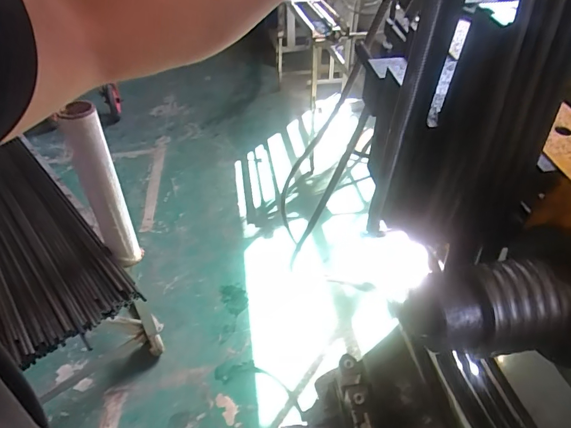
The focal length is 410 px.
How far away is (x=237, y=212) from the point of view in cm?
230.9

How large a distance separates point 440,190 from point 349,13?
249.3cm

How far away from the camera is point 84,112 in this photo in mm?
965

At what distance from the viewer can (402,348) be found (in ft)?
4.289

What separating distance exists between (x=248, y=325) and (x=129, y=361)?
1.615 feet

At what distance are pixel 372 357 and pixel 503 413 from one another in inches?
41.27

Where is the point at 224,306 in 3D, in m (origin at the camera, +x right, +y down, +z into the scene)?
(-0.269, 0.412, 1.825)

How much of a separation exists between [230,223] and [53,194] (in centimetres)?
101.7

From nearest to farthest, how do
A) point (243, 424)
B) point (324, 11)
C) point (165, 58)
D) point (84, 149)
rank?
1. point (165, 58)
2. point (84, 149)
3. point (243, 424)
4. point (324, 11)

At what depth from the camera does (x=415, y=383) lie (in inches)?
48.60

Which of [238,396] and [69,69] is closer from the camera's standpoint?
[69,69]

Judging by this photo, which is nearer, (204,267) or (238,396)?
(238,396)

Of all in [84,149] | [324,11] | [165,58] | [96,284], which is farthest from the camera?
[324,11]

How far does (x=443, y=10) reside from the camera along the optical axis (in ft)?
0.970

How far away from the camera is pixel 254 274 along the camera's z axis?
204.3 cm

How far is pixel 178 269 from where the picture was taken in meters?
2.011

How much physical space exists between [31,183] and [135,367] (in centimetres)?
80.6

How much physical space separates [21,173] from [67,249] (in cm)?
34.8

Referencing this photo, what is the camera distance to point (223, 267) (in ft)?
6.715

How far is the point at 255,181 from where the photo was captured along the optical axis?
2.657m

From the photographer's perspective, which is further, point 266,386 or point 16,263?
point 266,386

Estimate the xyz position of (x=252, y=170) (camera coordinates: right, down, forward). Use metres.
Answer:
(-0.214, -0.283, 2.673)

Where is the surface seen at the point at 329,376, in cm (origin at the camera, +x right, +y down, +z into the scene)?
(16.6, 61.2, 154.6)
